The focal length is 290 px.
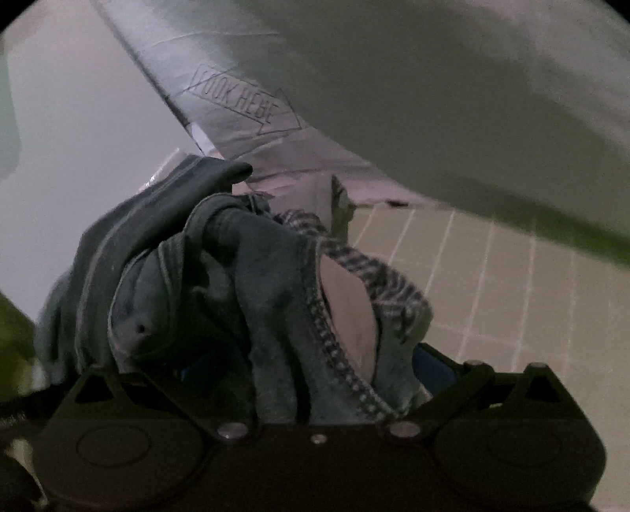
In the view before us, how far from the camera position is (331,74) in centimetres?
19.0

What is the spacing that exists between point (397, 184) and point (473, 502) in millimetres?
273

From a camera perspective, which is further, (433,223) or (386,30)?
(433,223)

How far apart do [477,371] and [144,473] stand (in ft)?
0.294

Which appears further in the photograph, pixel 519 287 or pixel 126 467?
pixel 519 287

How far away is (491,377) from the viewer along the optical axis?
7.3 cm

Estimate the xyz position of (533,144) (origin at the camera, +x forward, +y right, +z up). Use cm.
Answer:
(14.1, 13.9, 8.5)

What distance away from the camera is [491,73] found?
0.392 feet

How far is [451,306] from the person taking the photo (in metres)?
0.204

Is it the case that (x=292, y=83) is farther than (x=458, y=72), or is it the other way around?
(x=292, y=83)

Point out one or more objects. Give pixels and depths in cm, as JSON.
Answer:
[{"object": "gridded green mat", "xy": [512, 283], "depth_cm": 19.1}]

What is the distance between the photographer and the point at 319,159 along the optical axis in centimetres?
29.4

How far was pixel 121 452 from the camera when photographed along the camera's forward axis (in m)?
0.040

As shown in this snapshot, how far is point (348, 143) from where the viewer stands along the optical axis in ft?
0.846

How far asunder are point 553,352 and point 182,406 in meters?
0.214

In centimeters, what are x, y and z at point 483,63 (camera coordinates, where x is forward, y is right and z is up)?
(11.7, 9.4, 12.1)

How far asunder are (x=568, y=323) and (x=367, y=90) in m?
0.227

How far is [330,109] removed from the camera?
229 millimetres
